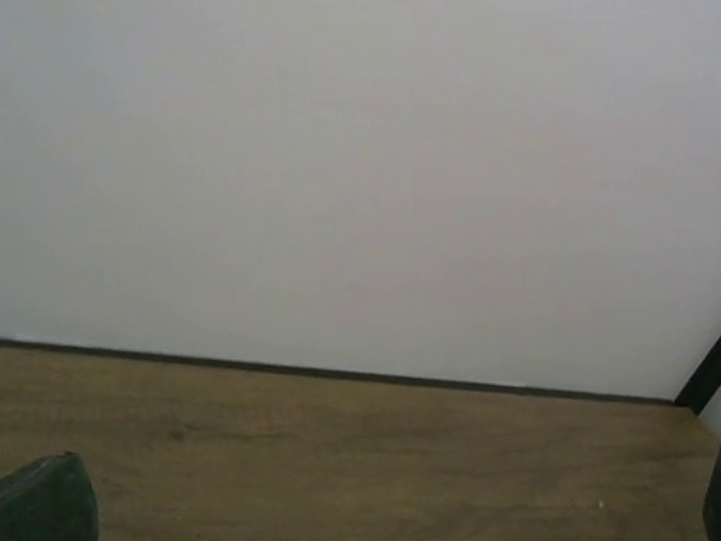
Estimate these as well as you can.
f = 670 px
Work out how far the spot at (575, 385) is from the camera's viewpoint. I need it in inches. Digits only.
35.4
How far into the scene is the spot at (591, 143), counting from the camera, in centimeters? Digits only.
68.6
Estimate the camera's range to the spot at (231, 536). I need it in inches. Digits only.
19.7
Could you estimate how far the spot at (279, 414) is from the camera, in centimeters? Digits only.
63.4
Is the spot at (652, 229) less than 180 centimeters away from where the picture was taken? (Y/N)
Y
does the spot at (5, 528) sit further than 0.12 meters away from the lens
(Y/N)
N
